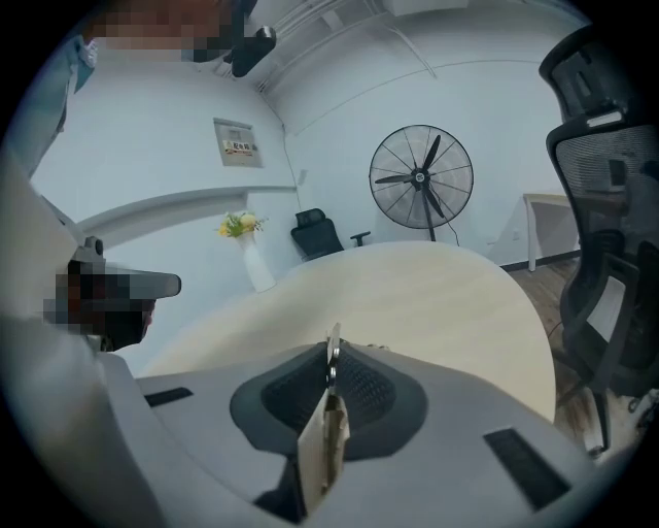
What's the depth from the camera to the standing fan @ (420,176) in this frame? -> 0.948 m
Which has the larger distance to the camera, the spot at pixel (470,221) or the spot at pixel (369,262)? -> the spot at pixel (470,221)
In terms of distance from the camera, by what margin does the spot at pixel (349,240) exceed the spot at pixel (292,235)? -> 0.239 m
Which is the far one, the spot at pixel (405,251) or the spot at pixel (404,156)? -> the spot at pixel (404,156)
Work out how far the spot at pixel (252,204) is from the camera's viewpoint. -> 1.290 m
